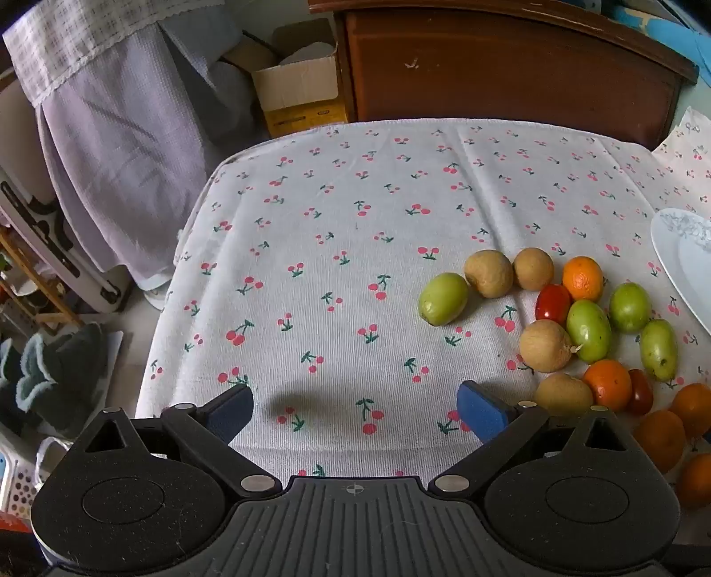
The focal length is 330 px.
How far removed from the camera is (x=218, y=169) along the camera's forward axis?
1.091ft

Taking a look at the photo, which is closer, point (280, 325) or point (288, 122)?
point (280, 325)

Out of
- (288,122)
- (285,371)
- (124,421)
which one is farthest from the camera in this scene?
(288,122)

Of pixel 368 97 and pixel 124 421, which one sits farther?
pixel 368 97

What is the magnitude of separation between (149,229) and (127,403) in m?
0.35

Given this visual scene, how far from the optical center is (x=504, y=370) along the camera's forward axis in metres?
0.16

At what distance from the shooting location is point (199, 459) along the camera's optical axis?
6.7 cm

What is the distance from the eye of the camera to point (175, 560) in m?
0.04

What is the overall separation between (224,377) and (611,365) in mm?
207

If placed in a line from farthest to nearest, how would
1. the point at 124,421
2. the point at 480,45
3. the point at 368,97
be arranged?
the point at 368,97 > the point at 480,45 > the point at 124,421

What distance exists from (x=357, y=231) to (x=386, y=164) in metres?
0.09

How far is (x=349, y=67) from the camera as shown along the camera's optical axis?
11.57 inches

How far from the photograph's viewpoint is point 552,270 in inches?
6.89

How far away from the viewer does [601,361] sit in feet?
0.44

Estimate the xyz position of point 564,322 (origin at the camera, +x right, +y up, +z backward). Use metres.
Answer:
(0.116, -0.009, -0.159)

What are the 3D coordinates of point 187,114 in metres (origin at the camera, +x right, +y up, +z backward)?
(-0.233, 0.265, -0.358)

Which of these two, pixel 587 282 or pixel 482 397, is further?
pixel 587 282

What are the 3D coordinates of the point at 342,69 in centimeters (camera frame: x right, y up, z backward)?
(-1.5, 25.9, -29.5)

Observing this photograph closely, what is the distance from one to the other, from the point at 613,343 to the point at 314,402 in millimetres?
181

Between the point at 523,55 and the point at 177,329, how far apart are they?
417mm

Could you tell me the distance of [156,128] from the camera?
0.36 m

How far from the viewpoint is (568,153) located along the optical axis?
0.28 metres

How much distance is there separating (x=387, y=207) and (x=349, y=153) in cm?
9.5
